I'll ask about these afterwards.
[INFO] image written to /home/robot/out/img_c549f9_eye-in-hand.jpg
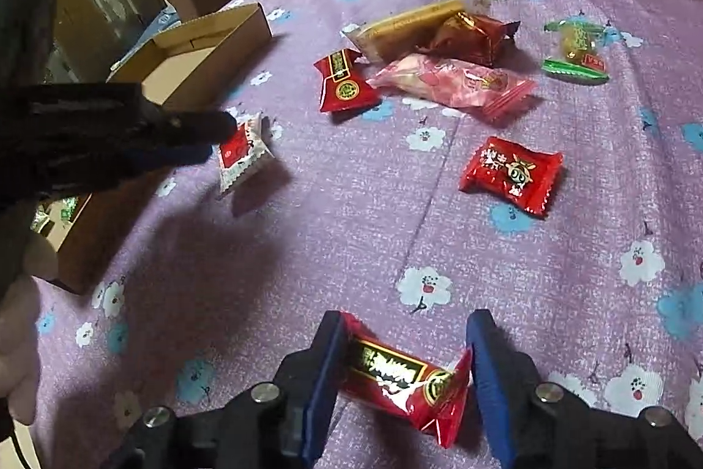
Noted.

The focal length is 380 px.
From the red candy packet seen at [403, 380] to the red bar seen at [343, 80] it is 7.0in.
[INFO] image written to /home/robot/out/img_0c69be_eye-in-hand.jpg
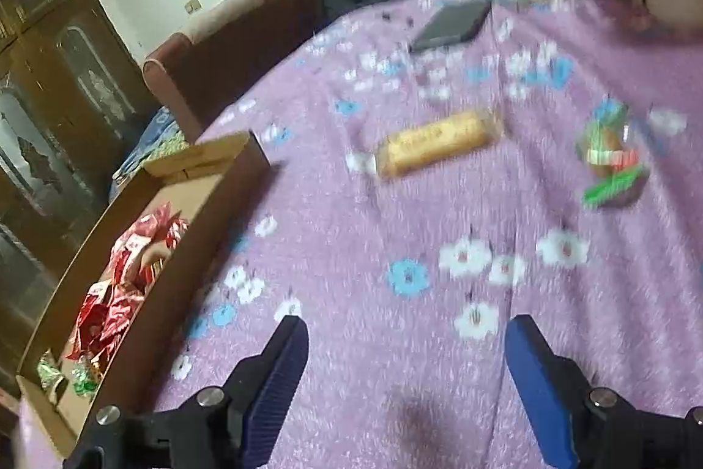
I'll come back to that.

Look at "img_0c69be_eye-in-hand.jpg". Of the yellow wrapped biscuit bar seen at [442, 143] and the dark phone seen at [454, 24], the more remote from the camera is the dark phone.
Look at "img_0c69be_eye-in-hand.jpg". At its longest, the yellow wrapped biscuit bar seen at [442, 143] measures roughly 3.7in.
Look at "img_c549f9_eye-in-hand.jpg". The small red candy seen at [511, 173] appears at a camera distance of 5.8in.
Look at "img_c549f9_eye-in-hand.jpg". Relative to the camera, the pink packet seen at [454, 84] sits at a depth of 7.3in.
